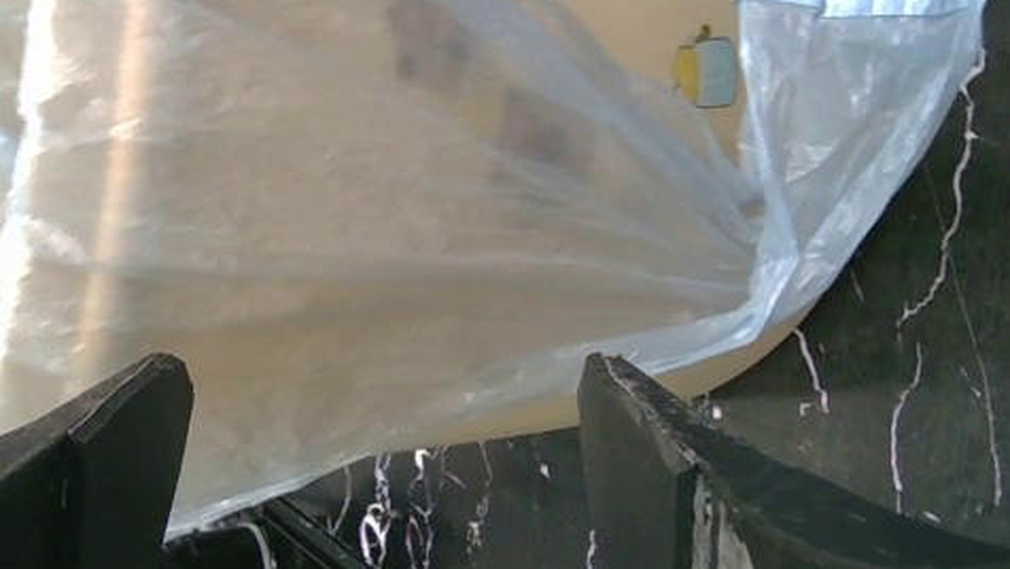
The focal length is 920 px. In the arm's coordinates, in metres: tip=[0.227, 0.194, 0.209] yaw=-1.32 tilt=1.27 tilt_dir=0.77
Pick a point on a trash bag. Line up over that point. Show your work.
Trash bag: pixel (359, 194)
Going straight down, the gripper lands at: (983, 365)
Gap right in the image ≈ 0.002 m
Gap up in the image ≈ 0.029 m
Image right, in the arm's axes = (cos(yaw), sin(yaw)) = (cos(-1.32), sin(-1.32)) = (0.248, -0.969)
Image up, in the arm's axes = (-sin(yaw), cos(yaw)) = (0.969, 0.248)
Move = gap right · image right + gap up · image up = 0.002 · (0.248, -0.969) + 0.029 · (0.969, 0.248) = (0.029, 0.005) m
Goal = tip + move = (0.227, 0.194) + (0.029, 0.005) = (0.256, 0.199) m
Distance to move = √(0.029² + 0.005²) = 0.029 m
Already lined up (within 0.02 m)? 0.029 ≥ 0.02, so no
